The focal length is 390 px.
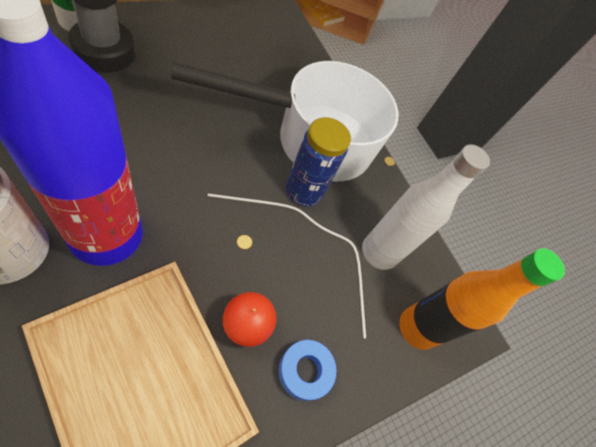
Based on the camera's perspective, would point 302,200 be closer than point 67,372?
No

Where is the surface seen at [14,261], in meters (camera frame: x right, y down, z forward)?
(-0.303, 0.041, 0.415)

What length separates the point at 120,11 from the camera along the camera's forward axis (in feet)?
2.294

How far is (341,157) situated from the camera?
1.637 ft

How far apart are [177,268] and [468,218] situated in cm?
163.7

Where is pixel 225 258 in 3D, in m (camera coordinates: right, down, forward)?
(-0.098, 0.047, 0.523)

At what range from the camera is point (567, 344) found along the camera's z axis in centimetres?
161.4

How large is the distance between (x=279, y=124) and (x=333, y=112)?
109 millimetres

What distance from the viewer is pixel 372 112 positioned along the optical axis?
66.6cm

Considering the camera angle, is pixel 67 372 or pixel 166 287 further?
pixel 166 287

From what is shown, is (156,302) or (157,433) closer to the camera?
(157,433)

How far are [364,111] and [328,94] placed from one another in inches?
2.78

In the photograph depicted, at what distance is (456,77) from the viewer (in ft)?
5.683

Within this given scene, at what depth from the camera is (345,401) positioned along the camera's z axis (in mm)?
471

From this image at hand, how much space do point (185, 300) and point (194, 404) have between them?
0.392 feet

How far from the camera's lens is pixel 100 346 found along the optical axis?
0.434 metres

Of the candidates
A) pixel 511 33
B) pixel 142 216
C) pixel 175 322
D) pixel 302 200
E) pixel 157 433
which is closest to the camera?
pixel 157 433

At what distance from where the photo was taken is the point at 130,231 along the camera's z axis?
45.2 cm

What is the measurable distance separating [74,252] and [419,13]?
8.889ft

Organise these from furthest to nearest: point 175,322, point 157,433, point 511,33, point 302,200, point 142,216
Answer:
1. point 511,33
2. point 302,200
3. point 142,216
4. point 175,322
5. point 157,433

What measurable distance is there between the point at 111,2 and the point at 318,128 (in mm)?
346

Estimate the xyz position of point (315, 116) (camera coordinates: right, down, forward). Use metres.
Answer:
(0.031, -0.188, 0.684)

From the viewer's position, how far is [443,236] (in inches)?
68.15
